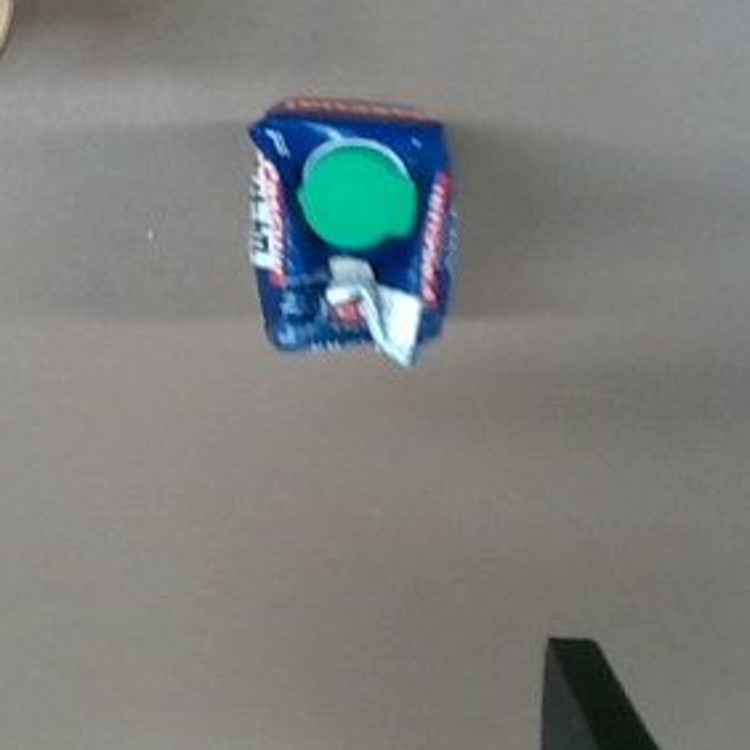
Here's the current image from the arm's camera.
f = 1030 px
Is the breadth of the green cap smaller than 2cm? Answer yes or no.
No.
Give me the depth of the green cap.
Approximately 31.5cm.
